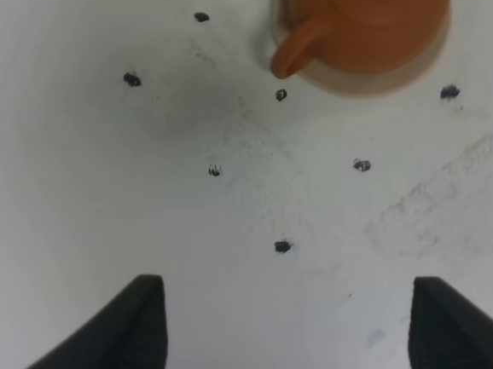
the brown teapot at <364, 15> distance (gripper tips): 18.0 cm.
